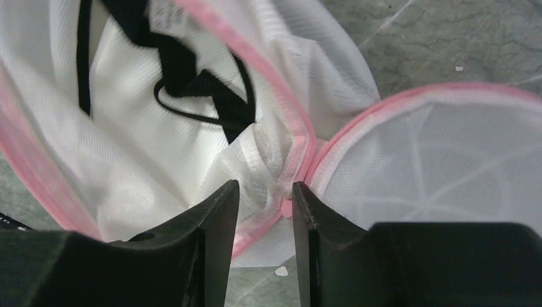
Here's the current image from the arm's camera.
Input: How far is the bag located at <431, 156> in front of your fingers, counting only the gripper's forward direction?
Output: Approximately 0.019 m.
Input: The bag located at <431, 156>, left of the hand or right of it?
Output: Right.
